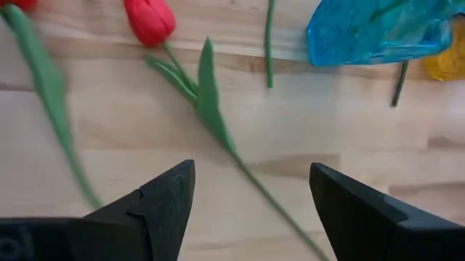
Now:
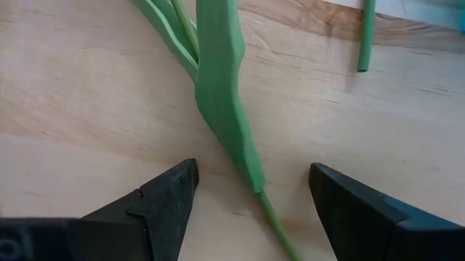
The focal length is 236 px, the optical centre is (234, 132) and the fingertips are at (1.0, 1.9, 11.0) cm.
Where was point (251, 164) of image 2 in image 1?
[229, 141]
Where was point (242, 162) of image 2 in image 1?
[225, 141]
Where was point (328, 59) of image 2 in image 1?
[254, 83]
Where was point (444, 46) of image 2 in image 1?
[304, 69]
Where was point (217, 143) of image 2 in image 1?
[210, 134]
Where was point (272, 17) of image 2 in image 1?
[224, 67]
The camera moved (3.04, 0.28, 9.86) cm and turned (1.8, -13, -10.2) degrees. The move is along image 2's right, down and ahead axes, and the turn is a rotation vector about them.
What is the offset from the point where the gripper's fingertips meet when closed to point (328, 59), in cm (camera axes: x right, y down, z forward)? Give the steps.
Match in image 1: (254, 83)
Lens distortion: small
Corrected for the turn = (254, 83) rotated by (-1.8, 13, 10.2) degrees = (318, 98)
Disparity in y = 98 - 59 = 39 px
Pixels from centre = 98 - 132 = -34 px
Depth = (focal length * move down - pixels from centre * move ahead) / disparity = (236 * 0.28 - (-34) * 9.86) / 39 = (66.08 - (-335.24)) / 39 = 401.32 / 39 = 10.3 cm
Right of the camera = (x - centre x) * depth / focal length = (328 - 234) * 10.3 / 236 = 4.1 cm
Down from the camera = (y - centre y) * depth / focal length = (59 - 132) * 10.3 / 236 = -3.2 cm
Offset = (right, down, depth) - fingertips = (4.1, -3.2, 10.3) - (1.0, 1.9, 11.0) = (3.1, -5.1, -0.7) cm
Between the fingers? no
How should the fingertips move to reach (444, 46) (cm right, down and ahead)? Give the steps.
Match in image 1: (304, 69)
Lens distortion: small
Corrected for the turn = (304, 69) rotated by (-1.8, 13, 10.2) degrees = (377, 90)
Disparity in x = 377 - 444 = -67 px
Pixels from centre = 377 - 234 = 143 px
Depth = (focal length * move right - pixels from centre * move ahead) / disparity = (236 * 3.04 - 143 * 9.86) / (-67) = (717.44 - 1409.98) / (-67) = -692.54 / (-67) = 10.3 cm
Right of the camera = (x - centre x) * depth / focal length = (444 - 234) * 10.3 / 236 = 9.2 cm
Down from the camera = (y - centre y) * depth / focal length = (46 - 132) * 10.3 / 236 = -3.8 cm
Offset = (right, down, depth) - fingertips = (9.2, -3.8, 10.3) - (1.0, 1.9, 11.0) = (8.2, -5.7, -0.7) cm
Between the fingers? no
